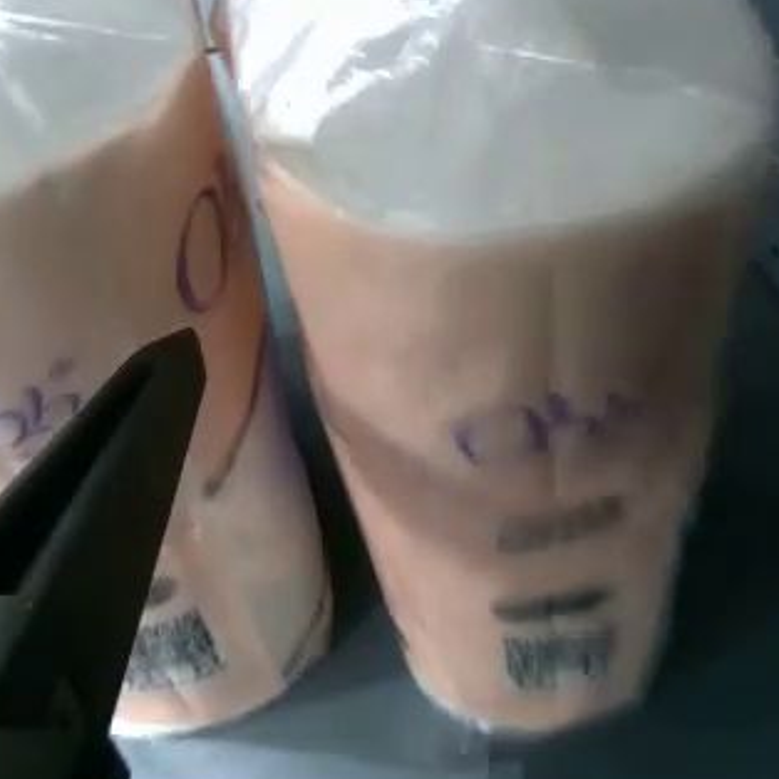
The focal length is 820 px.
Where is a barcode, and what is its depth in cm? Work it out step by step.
Location: (551, 661)
Endpoints: (506, 667), (610, 655)
Size in the image = sqrt((610 - 506)^2 + (667 - 655)^2) = 105 px
Actual size: about 2.6 cm
Depth = focal length * actual size / size in the image = 820 * 2.6 / 105 = 20.3 cm
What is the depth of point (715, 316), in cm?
12.4
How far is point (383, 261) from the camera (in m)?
0.104
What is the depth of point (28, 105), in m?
0.107
